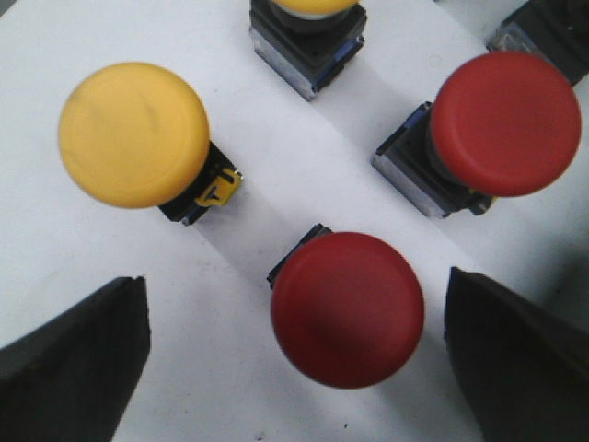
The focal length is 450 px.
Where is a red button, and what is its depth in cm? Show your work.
Position in the image: (348, 299)
Edge pixels: (347, 233), (347, 388)
Size in pixels = 388 - 233 = 155 px
Physical size ≈ 3.7 cm
Distance from the camera = focal length × physical size / size in pixels = 450 × 3.7 / 155 = 10.7 cm
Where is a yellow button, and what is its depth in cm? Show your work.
Position in the image: (133, 126)
Edge pixels: (59, 135), (209, 135)
Size in pixels = 209 - 59 = 150 px
Physical size ≈ 3.7 cm
Distance from the camera = focal length × physical size / size in pixels = 450 × 3.7 / 150 = 11.1 cm
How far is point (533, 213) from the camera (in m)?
0.190
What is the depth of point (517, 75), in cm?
11.6
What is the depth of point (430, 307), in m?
0.185
